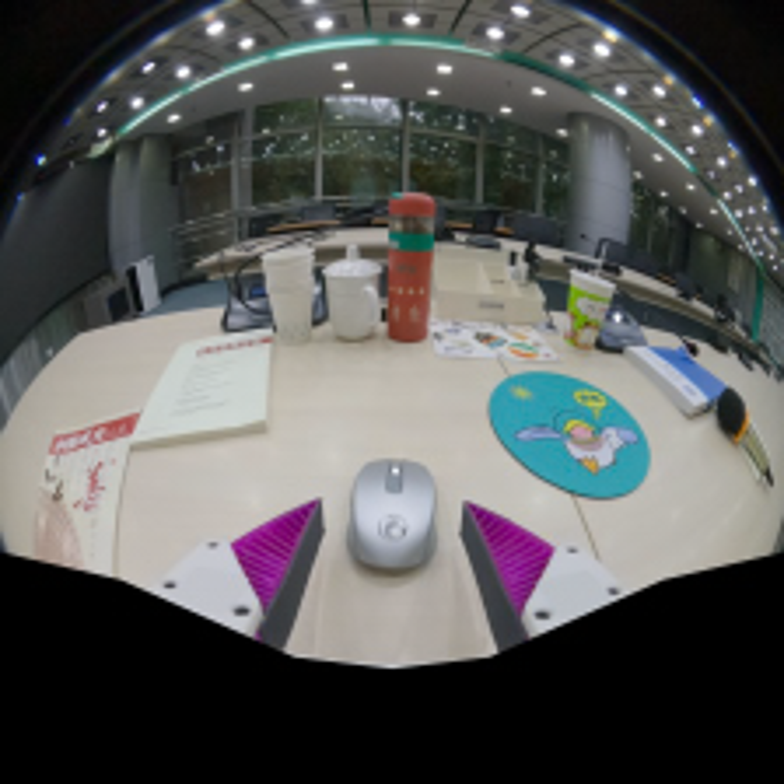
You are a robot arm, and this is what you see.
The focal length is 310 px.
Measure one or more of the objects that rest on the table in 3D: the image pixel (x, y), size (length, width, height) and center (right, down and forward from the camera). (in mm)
1. silver computer mouse: [393, 498]; [81, 57, 33]; [0, 89, 204] mm

